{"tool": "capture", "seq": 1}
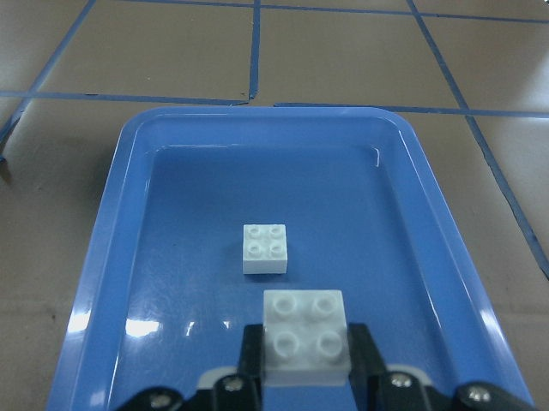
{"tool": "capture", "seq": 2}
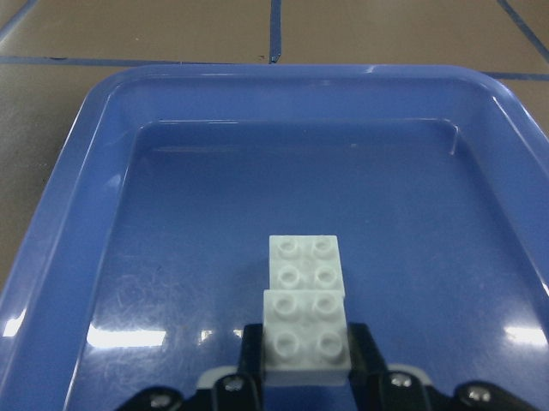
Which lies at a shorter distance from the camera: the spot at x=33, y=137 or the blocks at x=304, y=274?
blocks at x=304, y=274
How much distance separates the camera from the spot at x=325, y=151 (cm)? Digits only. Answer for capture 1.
38.6
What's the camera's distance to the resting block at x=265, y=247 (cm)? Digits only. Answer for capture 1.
28.7
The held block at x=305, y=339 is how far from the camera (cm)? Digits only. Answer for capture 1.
14.9
